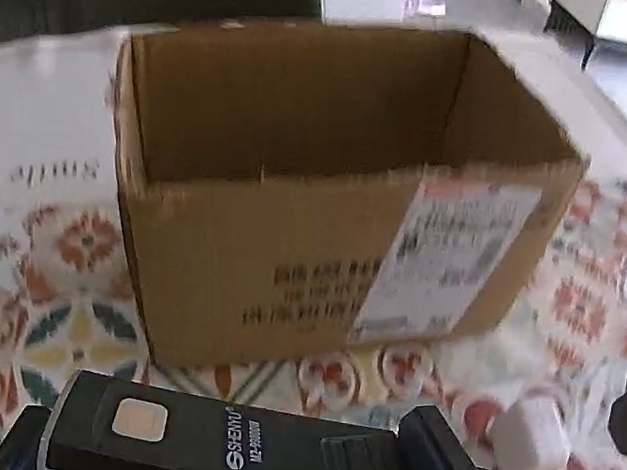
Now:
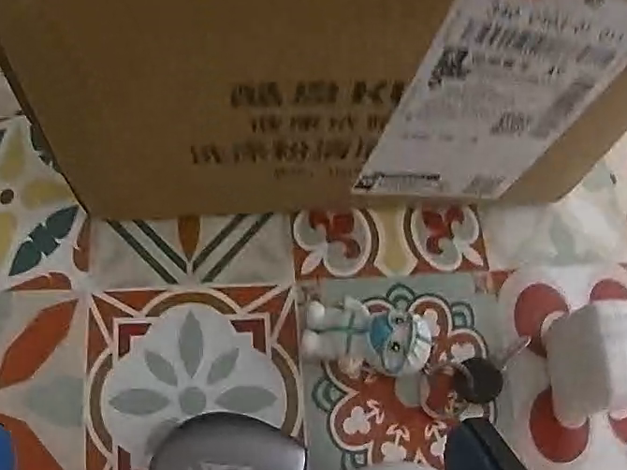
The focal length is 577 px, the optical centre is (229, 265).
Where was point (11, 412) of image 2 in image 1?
out of view
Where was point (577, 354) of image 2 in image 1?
[514, 441]
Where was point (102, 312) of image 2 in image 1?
hidden
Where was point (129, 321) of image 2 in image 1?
hidden
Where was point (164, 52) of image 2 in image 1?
[228, 256]
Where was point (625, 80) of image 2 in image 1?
[524, 237]
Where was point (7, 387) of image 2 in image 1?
out of view
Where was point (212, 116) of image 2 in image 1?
[252, 296]
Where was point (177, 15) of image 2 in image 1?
[240, 234]
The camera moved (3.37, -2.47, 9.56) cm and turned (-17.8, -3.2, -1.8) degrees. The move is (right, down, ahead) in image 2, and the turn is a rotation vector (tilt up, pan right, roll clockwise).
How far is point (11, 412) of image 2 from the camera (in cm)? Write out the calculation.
Same point in image 1: out of view, so can't triangulate
Depth by eye ≈ 23.0 cm
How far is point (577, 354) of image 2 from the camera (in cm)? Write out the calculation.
Same point in image 1: (514, 441)
Lens distortion: too large to triangulate
Depth by eye ≈ 20.1 cm
